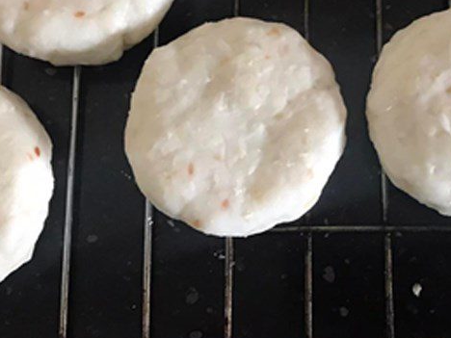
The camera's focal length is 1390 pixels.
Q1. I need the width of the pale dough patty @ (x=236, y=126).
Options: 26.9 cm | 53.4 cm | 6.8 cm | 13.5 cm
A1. 6.8 cm

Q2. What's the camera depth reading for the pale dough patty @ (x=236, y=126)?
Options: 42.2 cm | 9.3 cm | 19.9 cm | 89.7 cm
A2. 42.2 cm

